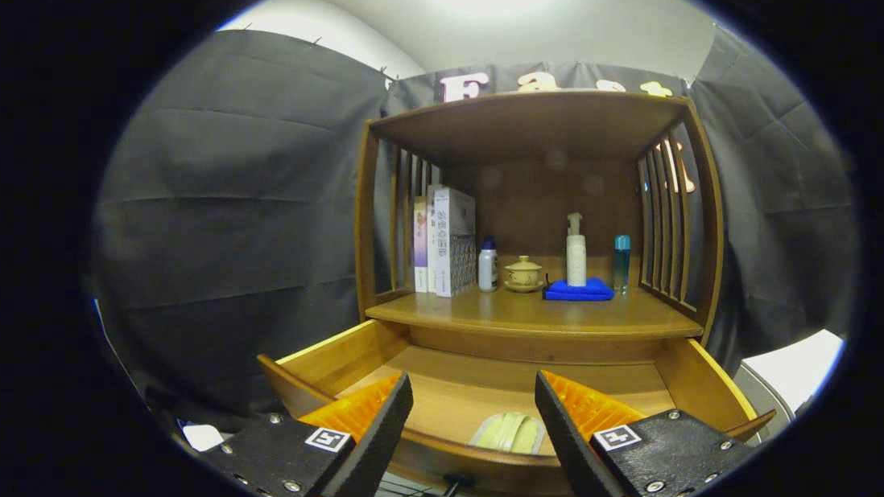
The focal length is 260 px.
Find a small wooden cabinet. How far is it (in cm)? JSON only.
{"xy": [537, 207], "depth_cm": 64.9}
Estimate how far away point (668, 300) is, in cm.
38.5
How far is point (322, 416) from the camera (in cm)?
8.3
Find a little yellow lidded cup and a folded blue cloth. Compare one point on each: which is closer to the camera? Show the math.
Little yellow lidded cup: at (524, 273), depth ≈ 54.7 cm
Folded blue cloth: at (579, 290), depth ≈ 48.2 cm
Compare the depths: 48.2 < 54.7
Closer: folded blue cloth
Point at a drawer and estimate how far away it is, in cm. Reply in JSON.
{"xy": [336, 359], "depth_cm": 31.4}
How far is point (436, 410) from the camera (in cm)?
29.2
